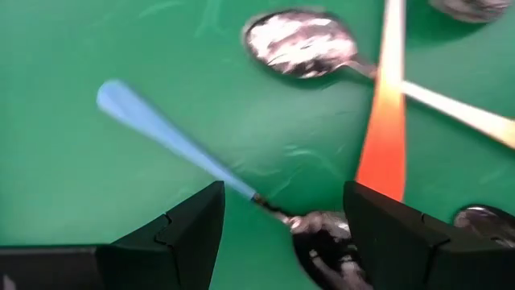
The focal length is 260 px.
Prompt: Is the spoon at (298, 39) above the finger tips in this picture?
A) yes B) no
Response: A

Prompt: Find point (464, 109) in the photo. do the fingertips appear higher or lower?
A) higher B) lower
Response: B

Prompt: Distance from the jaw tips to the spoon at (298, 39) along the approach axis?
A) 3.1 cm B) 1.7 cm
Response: A

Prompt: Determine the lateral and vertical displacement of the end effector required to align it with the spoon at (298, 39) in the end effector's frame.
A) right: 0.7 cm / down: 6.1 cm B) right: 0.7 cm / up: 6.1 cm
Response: B

